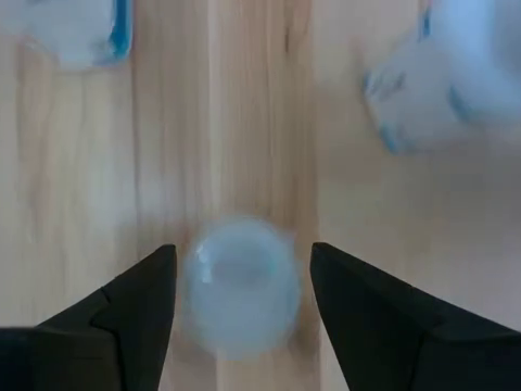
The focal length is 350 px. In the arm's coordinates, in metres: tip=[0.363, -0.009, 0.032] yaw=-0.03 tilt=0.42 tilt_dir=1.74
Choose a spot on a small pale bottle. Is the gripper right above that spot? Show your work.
Small pale bottle: pixel (238, 286)
Going straight down, the gripper lands at: (243, 251)
Error right in the image ≈ -0.002 m
Error up in the image ≈ -0.015 m
Image right, in the arm's axes = (cos(yaw), sin(yaw)) = (cos(-0.03), sin(-0.03)) = (1.000, -0.030)
Image up, in the arm's axes = (-sin(yaw), cos(yaw)) = (0.030, 1.000)
Move = error right * image right + error up * image up = -0.002 * (1.000, -0.030) + (-0.015) * (0.030, 1.000) = (-0.002, -0.015) m
New position = tip + move = (0.363, -0.009) + (-0.002, -0.015) = (0.361, -0.024) m
Length of the move = sqrt((-0.002)^2 + (-0.015)^2) = 0.015 m
Lined up (within 0.02 m)? 0.015 < 0.02, so yes
